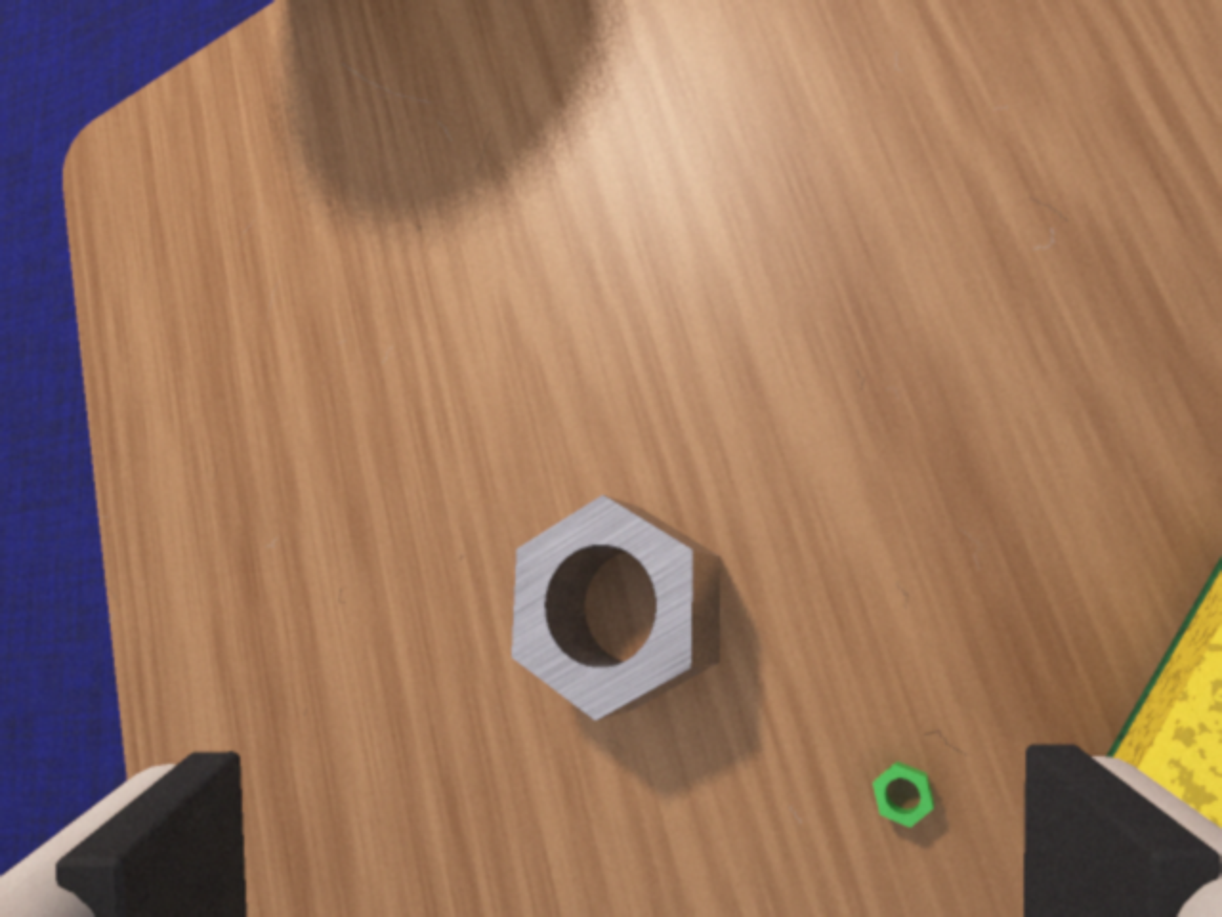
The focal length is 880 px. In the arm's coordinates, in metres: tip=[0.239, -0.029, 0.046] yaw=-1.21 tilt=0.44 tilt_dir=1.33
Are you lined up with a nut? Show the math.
Nut: at (894, 810)
Spot straight below the gripper: (799, 749)
Error right in the picture ≈ 0.019 m
Error up in the picture ≈ -0.010 m
Picture right, in the arm's axes = (cos(yaw), sin(yaw)) = (cos(-1.21), sin(-1.21)) = (0.353, -0.936)
Picture up, in the arm's axes = (-sin(yaw), cos(yaw)) = (0.936, 0.353)
Move = error right × picture right + error up × picture up = 0.019 × (0.353, -0.936) + (-0.010) × (0.936, 0.353) = (-0.003, -0.021) m
Goal = tip + move = (0.239, -0.029) + (-0.003, -0.021) = (0.236, -0.050) m
Distance to move = √((-0.003)² + (-0.021)²) = 0.021 m
Lined up (within 0.02 m)? 0.021 ≥ 0.02, so no
